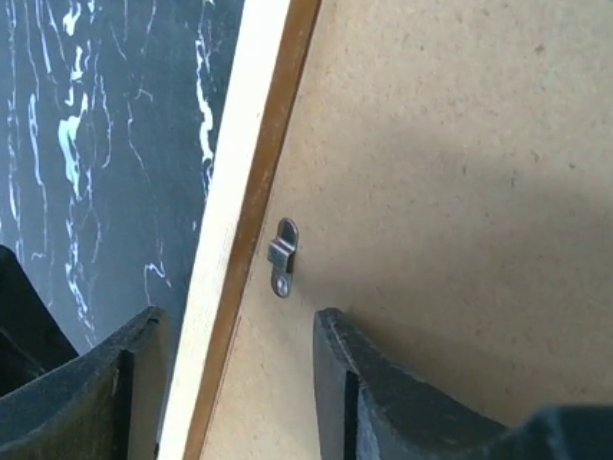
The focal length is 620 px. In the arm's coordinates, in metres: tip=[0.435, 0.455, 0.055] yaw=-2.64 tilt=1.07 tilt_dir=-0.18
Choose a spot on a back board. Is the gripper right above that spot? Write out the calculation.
Back board: at (595, 183)
Where the gripper would land: (309, 299)
Offset right in the image ~ 0.069 m
Offset up in the image ~ 0.040 m
Image right, in the arm's axes = (cos(yaw), sin(yaw)) = (cos(-2.64), sin(-2.64)) = (-0.877, -0.481)
Image up, in the arm's axes = (-sin(yaw), cos(yaw)) = (0.481, -0.877)
Move = offset right * image right + offset up * image up = 0.069 * (-0.877, -0.481) + 0.040 * (0.481, -0.877) = (-0.041, -0.068) m
Goal = tip + move = (0.435, 0.455) + (-0.041, -0.068) = (0.394, 0.387) m
Length of the move = sqrt((-0.041)**2 + (-0.068)**2) = 0.079 m
Lined up (within 0.02 m)? 0.079 >= 0.02, so no
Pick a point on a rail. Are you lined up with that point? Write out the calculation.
Rail: at (249, 183)
Where the gripper would land: (309, 299)
Offset right in the image ~ -0.017 m
Offset up in the image ~ 0.029 m
Image right, in the arm's axes = (cos(yaw), sin(yaw)) = (cos(-2.64), sin(-2.64)) = (-0.877, -0.481)
Image up, in the arm's axes = (-sin(yaw), cos(yaw)) = (0.481, -0.877)
Move = offset right * image right + offset up * image up = -0.017 * (-0.877, -0.481) + 0.029 * (0.481, -0.877) = (0.029, -0.017) m
Goal = tip + move = (0.435, 0.455) + (0.029, -0.017) = (0.464, 0.438) m
Length of the move = sqrt(0.029**2 + (-0.017)**2) = 0.034 m
Lined up (within 0.02 m)? 0.034 >= 0.02, so no
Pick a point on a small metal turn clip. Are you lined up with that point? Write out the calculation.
Small metal turn clip: at (280, 256)
Where the gripper would land: (309, 299)
Offset right in the image ~ -0.009 m
Offset up in the image ~ 0.010 m
Image right, in the arm's axes = (cos(yaw), sin(yaw)) = (cos(-2.64), sin(-2.64)) = (-0.877, -0.481)
Image up, in the arm's axes = (-sin(yaw), cos(yaw)) = (0.481, -0.877)
Move = offset right * image right + offset up * image up = -0.009 * (-0.877, -0.481) + 0.010 * (0.481, -0.877) = (0.013, -0.004) m
Goal = tip + move = (0.435, 0.455) + (0.013, -0.004) = (0.448, 0.451) m
Length of the move = sqrt(0.013**2 + (-0.004)**2) = 0.014 m
Lined up (within 0.02 m)? 0.014 < 0.02, so yes
